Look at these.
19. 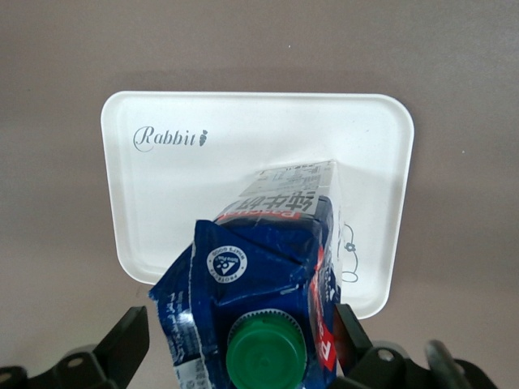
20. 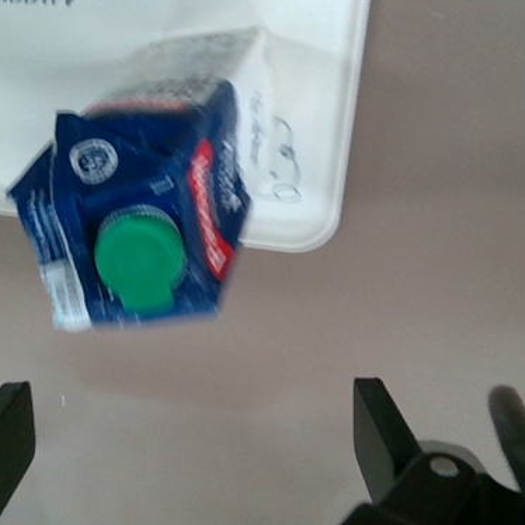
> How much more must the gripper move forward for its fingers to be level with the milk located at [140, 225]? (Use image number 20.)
Estimated 36 mm.
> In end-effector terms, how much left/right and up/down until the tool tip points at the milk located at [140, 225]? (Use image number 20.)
Correction is 20 mm to the left and 43 mm up.
